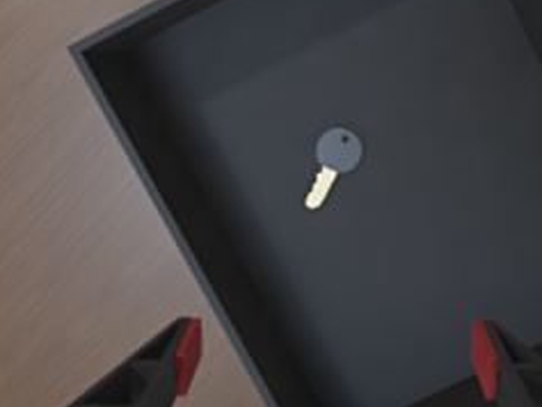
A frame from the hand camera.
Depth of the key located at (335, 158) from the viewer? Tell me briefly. The distance from the camera to the key located at (335, 158) is 32.8 cm.
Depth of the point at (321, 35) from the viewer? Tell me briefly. The distance from the camera to the point at (321, 35) is 31.6 cm.
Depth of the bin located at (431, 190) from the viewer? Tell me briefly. The distance from the camera to the bin located at (431, 190) is 33.0 cm.
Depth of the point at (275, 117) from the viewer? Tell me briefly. The distance from the camera to the point at (275, 117) is 33.0 cm.
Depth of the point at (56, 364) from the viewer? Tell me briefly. The distance from the camera to the point at (56, 364) is 38.2 cm.
